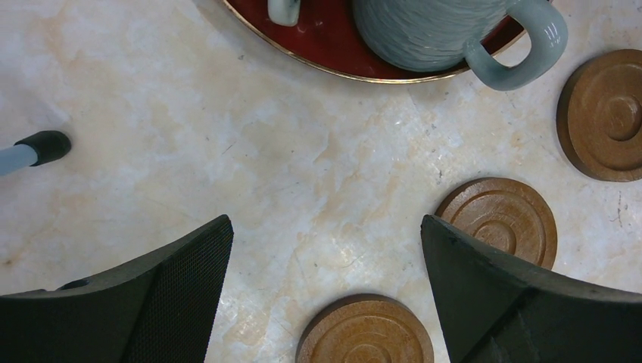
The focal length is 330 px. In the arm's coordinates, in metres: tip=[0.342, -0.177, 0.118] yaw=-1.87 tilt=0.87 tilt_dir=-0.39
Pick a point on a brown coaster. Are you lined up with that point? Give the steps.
Brown coaster: pixel (496, 208)
Where the gripper would land, going straight down: (312, 206)
Error right in the image ≈ 0.147 m
Error up in the image ≈ -0.001 m
Image right, in the arm's axes = (cos(yaw), sin(yaw)) = (cos(-1.87), sin(-1.87)) = (-0.295, -0.956)
Image up, in the arm's axes = (-sin(yaw), cos(yaw)) = (0.956, -0.295)
Move = error right · image right + error up · image up = 0.147 · (-0.295, -0.956) + (-0.001) · (0.956, -0.295) = (-0.044, -0.140) m
New position = tip + move = (0.342, -0.177) + (-0.044, -0.140) = (0.298, -0.317) m
Distance to move = √((-0.044)² + (-0.140)²) = 0.147 m
Lined up (within 0.02 m)? 0.147 ≥ 0.02, so no
